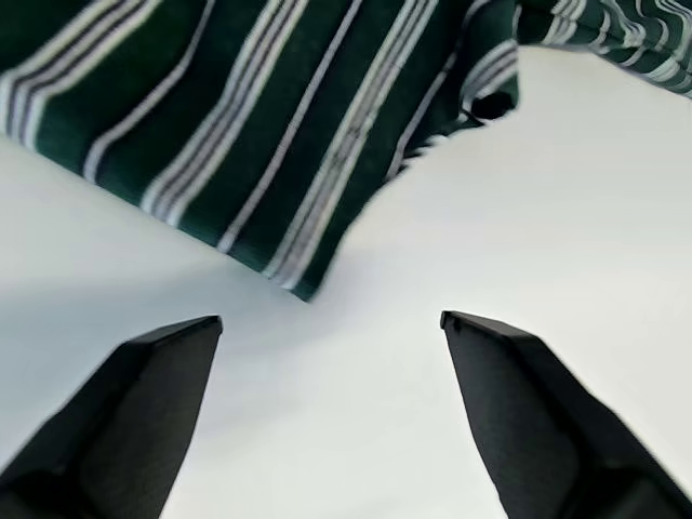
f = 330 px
Query: What's the z-distance of the spot at pixel <309, 91> from the camera? (in centimetres) Return JSON.
Result: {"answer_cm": 12.0}
Query: In terms of depth, which comes first from the camera: the spot at pixel <137, 389> or the spot at pixel <147, 245>? Return JSON.
Result: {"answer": "spot at pixel <137, 389>"}
Query: What distance is there between the spot at pixel <297, 138> and the spot at pixel <309, 91>? (in centimetres) Return JSON.
Result: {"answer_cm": 1.7}
Query: How far into the scene is the spot at pixel <185, 208>, counting from the camera? (in centimetres) Return JSON.
Result: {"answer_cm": 11.0}
Query: Using depth, how far is the spot at pixel <178, 82> from the spot at pixel <147, 245>? (in centimetres) Return JSON.
Result: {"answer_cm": 5.5}
Query: Does the spot at pixel <63, 51> fall at a range of less than 5 centimetres from the camera? Return JSON.
Result: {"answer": false}
Query: What's the z-distance of the spot at pixel <297, 138> from the camera? (in centimetres) Return JSON.
Result: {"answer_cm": 12.1}
Query: Can you measure the spot at pixel <185, 208> to the spot at pixel <63, 51>? (in centimetres) Return JSON.
Result: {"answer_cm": 5.7}
